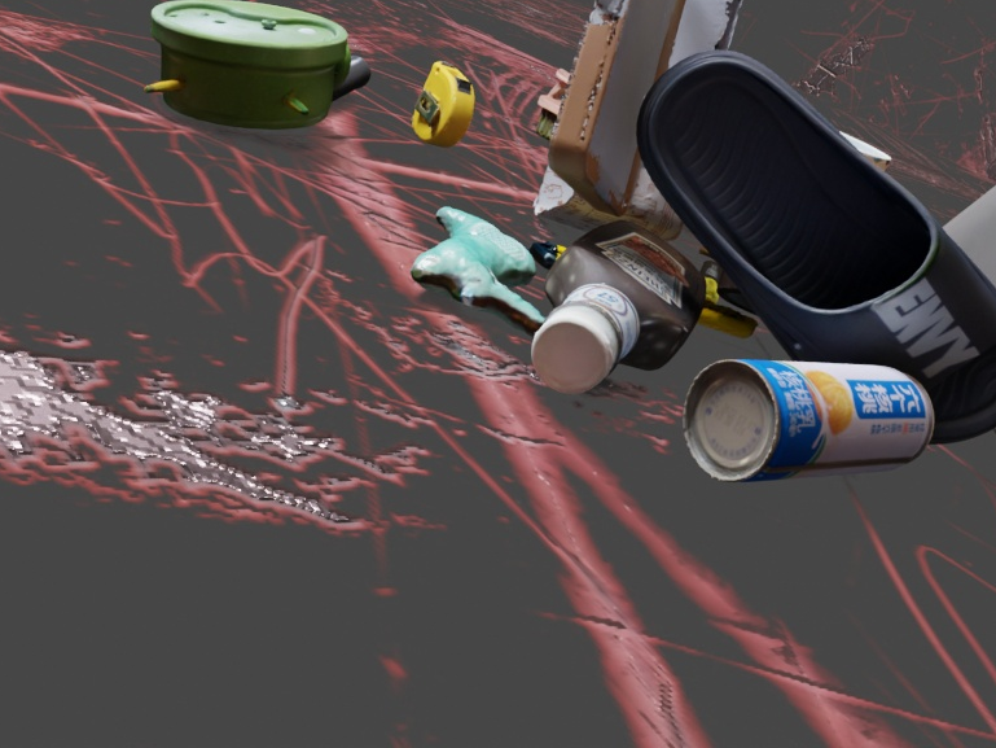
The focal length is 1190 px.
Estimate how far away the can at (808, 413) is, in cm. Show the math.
Endpoints: (683, 420), (933, 420)
True span: about 11.7 cm
Span in the image = 933 - 683 = 250 px
Depth = focal length * true span / span in the image = 1190 * 11.7 / 250 = 55.7 cm
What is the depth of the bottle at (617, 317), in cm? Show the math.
Endpoints: (546, 293), (705, 293)
True span: about 8.2 cm
Span in the image = 705 - 546 = 159 px
Depth = focal length * true span / span in the image = 1190 * 8.2 / 159 = 61.4 cm
